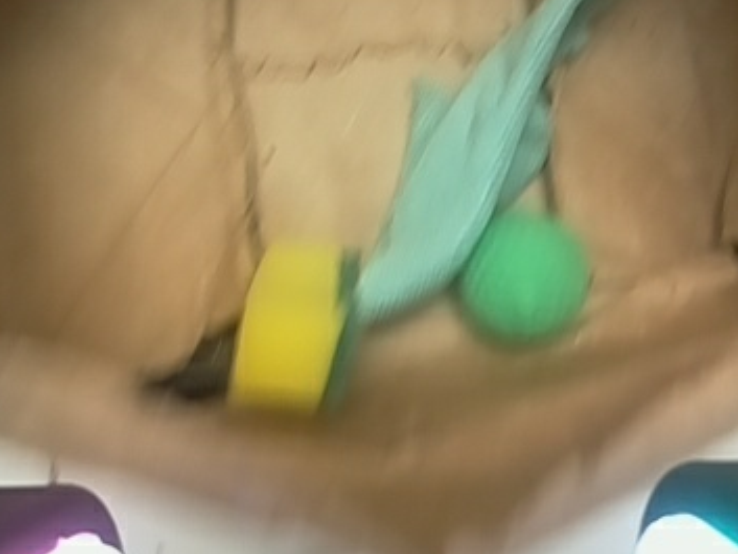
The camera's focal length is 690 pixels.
Prompt: What's the range from the camera to the surface at (463, 322)? (Unit: cm)
Response: approximately 23.8 cm

Prompt: the surface at (613, 264) or the surface at (490, 168) nearer to camera
Response: the surface at (490, 168)

Prompt: What's the camera's distance to the surface at (103, 308)? (Unit: cm)
Response: approximately 23.7 cm

